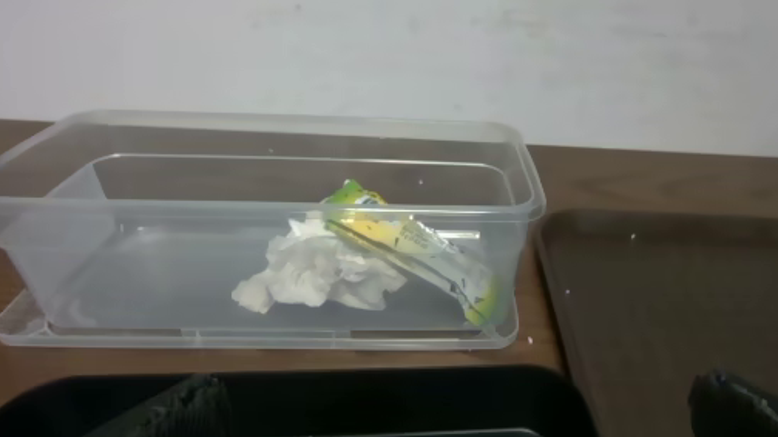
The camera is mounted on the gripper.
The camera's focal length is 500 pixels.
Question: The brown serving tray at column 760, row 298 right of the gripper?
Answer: yes

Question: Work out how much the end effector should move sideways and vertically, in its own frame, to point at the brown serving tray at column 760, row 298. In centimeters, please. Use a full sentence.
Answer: It's 23 cm right and 15 cm down in the gripper's frame.

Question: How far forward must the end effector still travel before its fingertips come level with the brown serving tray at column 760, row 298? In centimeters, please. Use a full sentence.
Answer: In the pointing direction, the distance still to close between the jaws and the brown serving tray at column 760, row 298 is 25 cm.

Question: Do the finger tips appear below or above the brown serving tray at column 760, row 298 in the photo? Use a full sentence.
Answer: In the photo, the finger tips are below the brown serving tray at column 760, row 298.

